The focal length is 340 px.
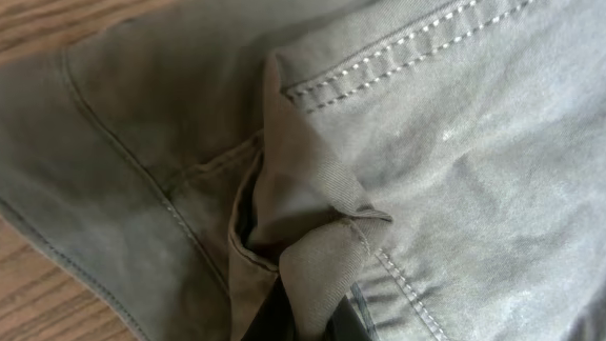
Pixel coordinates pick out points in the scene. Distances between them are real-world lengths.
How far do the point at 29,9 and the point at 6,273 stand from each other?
89mm

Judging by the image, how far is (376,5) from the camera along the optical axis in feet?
0.31

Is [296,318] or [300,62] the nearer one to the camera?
[296,318]

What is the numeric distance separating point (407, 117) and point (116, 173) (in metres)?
0.09

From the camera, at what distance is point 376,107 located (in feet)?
0.33

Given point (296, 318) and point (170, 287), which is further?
point (170, 287)

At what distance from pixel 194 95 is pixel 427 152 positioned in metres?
0.07

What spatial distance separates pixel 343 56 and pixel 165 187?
6.6cm

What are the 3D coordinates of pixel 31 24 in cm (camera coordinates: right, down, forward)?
(-7.6, -4.1, 9.6)

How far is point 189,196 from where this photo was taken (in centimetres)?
10.5

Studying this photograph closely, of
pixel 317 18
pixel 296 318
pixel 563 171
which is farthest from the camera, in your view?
pixel 563 171

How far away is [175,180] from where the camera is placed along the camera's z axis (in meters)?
0.10

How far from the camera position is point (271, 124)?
0.10m

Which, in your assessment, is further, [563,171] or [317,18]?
[563,171]

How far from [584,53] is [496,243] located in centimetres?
6.7

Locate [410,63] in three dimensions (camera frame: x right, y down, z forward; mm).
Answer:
(31, -31, 98)

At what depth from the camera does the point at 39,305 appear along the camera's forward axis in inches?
4.98

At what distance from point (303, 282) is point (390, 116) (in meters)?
0.06

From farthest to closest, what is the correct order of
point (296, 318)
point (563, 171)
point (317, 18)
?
point (563, 171) → point (317, 18) → point (296, 318)

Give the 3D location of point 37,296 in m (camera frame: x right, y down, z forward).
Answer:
(-0.097, 0.046, 0.125)

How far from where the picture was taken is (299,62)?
0.313 ft

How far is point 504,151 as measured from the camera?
0.361ft

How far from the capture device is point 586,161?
0.378 feet
